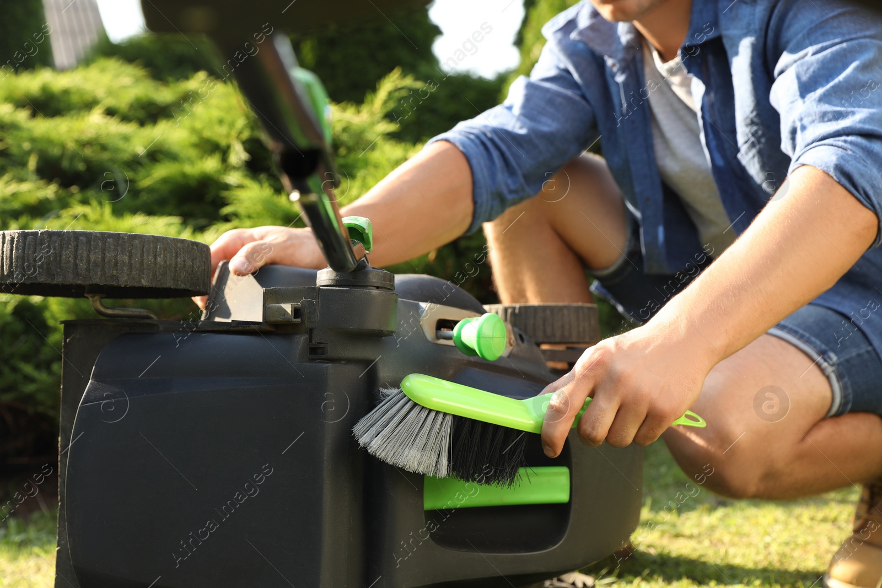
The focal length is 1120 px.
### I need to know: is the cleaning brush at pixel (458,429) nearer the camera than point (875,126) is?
Yes

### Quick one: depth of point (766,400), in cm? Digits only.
117.2

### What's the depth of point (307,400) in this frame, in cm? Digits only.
87.5

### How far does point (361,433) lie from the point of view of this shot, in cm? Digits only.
87.2

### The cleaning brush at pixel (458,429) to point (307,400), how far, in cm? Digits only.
12.7

